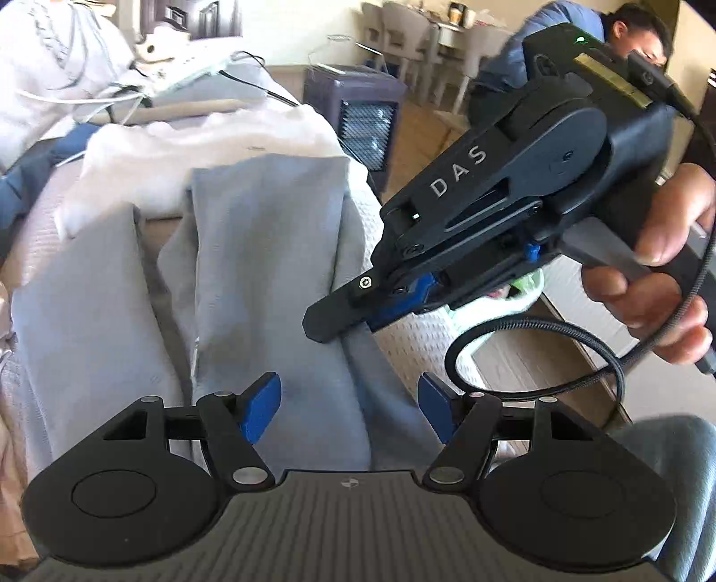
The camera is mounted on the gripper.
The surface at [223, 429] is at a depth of 78 mm.
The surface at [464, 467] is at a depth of 61 mm.
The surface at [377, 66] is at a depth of 2404 mm.
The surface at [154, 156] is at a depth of 293 mm.
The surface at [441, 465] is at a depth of 63 mm.
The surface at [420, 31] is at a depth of 1804 mm.
